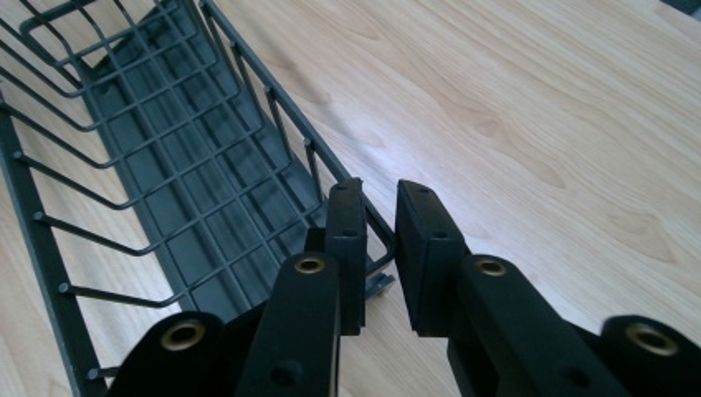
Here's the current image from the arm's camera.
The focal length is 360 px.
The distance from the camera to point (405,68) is 25.2 centimetres.
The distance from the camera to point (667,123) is 22.6 centimetres.
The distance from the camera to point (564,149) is 22.3 centimetres.
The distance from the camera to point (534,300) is 6.2 centimetres.
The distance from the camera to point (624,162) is 21.8 centimetres.
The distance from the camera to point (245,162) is 22.7 centimetres.
